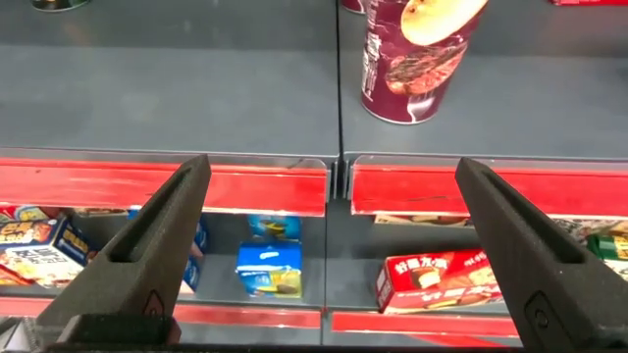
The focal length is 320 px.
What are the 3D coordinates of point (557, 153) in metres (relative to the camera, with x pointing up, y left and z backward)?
(0.016, -0.177, -0.229)

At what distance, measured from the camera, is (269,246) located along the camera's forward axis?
0.488m

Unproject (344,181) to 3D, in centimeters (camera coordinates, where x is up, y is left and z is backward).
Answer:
(-0.4, -2.4, -24.2)

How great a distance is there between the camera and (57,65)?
30.5 cm

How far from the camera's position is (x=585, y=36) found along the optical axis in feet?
1.021

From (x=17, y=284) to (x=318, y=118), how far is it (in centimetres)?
67.8

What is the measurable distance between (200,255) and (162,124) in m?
0.374

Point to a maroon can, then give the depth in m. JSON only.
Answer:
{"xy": [407, 59], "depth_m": 0.210}

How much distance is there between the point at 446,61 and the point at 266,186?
153mm

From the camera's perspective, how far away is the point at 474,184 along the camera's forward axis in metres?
0.110

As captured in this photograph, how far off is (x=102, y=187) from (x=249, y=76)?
0.501 feet

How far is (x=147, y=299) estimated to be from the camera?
7.3 centimetres

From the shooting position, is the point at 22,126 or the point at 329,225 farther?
the point at 329,225

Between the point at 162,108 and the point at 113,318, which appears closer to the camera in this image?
the point at 113,318

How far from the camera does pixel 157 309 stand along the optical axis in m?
0.078

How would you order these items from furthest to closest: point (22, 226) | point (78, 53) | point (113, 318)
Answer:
point (22, 226) → point (78, 53) → point (113, 318)

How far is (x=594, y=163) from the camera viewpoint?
8.76 inches

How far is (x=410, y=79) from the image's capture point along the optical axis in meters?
0.220
